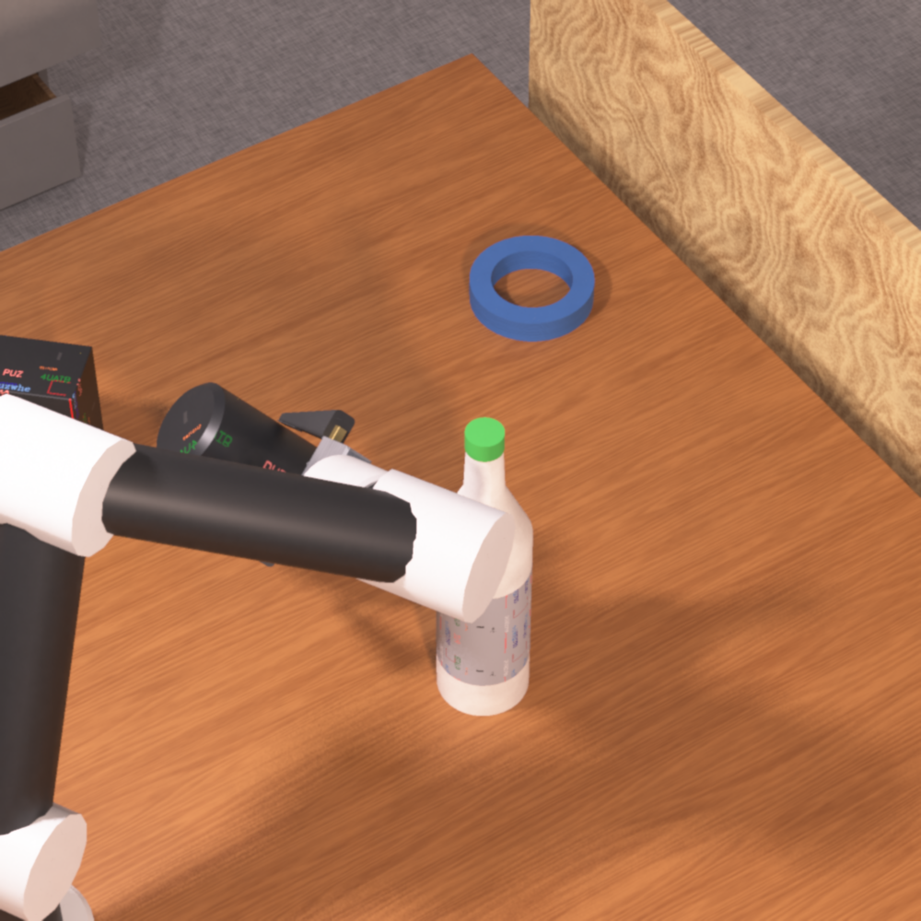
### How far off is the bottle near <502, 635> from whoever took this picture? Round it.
2.3 meters.

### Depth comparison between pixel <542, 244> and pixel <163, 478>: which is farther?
Pixel <542, 244>.

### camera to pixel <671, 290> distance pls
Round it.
2.7 meters.

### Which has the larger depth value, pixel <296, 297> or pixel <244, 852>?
Pixel <296, 297>.

